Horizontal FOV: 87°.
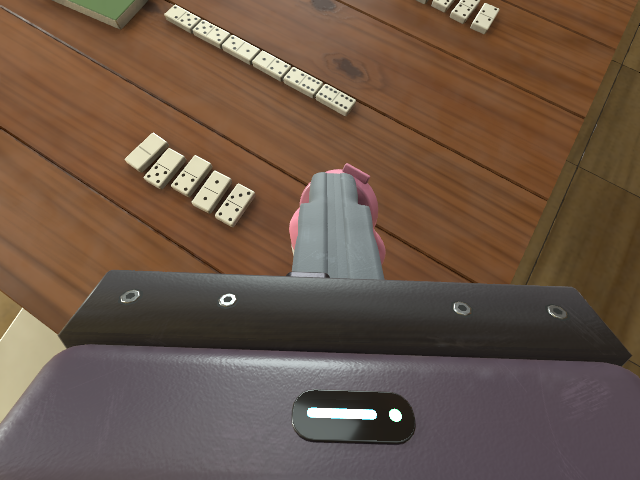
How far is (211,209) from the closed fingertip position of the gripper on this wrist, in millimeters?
272

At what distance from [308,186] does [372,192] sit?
33 mm

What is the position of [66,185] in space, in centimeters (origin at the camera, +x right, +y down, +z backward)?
(-31.0, -6.7, -41.1)

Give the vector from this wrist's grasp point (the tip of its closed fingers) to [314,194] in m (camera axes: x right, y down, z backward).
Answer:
(-0.008, 0.005, 0.023)

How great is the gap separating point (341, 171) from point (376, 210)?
0.027m

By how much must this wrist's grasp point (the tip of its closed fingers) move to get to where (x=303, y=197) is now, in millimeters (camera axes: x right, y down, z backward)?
(-15, 1, -13)

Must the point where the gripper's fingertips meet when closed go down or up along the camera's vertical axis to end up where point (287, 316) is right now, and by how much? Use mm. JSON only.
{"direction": "down", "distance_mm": 39}

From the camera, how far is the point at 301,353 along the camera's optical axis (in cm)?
6.3

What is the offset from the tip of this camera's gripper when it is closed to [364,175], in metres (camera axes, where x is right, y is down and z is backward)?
(0.016, -0.008, -0.002)

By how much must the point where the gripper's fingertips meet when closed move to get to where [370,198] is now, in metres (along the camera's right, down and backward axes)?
(0.019, 0.003, -0.003)

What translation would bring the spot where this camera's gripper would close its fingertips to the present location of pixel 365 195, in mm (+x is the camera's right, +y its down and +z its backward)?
(16, 2, 0)

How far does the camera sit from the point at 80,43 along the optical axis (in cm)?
48.1

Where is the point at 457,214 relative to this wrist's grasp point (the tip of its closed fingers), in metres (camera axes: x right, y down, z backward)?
(0.163, -0.008, -0.249)

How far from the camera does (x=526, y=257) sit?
1.175 metres

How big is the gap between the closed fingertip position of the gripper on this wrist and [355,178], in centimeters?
1.4

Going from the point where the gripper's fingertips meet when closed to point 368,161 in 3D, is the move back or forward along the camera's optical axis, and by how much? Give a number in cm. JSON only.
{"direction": "forward", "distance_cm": 26.9}

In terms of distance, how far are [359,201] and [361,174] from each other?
0.013 m

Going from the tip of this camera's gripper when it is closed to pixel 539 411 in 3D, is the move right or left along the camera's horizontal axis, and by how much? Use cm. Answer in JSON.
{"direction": "right", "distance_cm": 2.9}

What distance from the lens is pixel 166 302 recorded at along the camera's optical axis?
0.232 feet

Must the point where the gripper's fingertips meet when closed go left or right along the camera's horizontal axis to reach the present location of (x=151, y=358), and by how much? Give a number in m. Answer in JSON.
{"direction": "left", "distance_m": 0.036}
